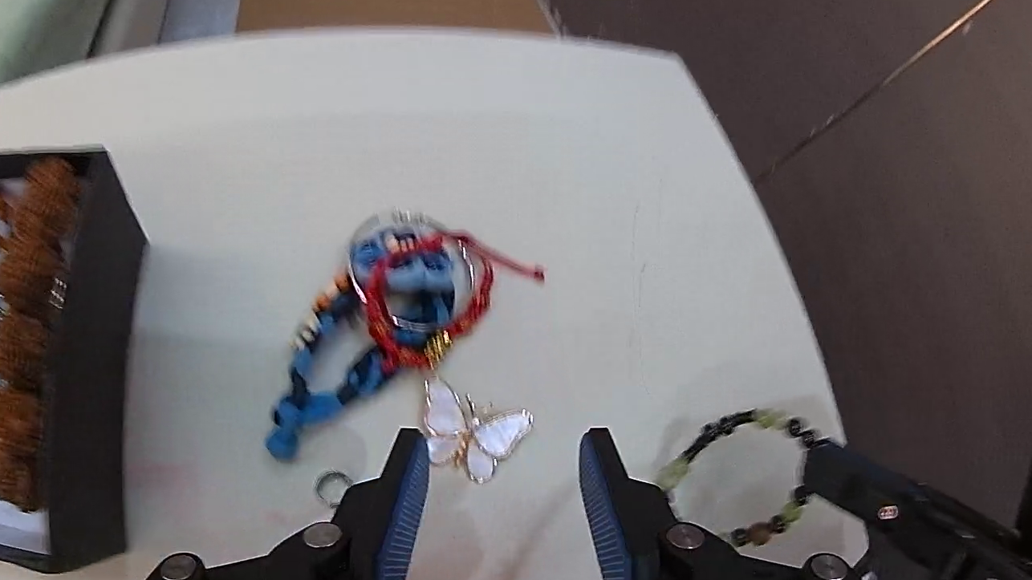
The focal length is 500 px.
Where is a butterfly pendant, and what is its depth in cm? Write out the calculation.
Position in the image: (463, 436)
Endpoints: (423, 416), (512, 450)
Apparent span = √((512 − 423)² + (450 − 416)²) = 95 px
Real span ≈ 3.5 cm
Distance = focal length × real span ÷ apparent span = 500 × 3.5 ÷ 95 = 18.4 cm
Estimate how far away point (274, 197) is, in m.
0.18
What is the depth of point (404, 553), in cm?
8.8
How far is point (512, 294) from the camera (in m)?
0.20
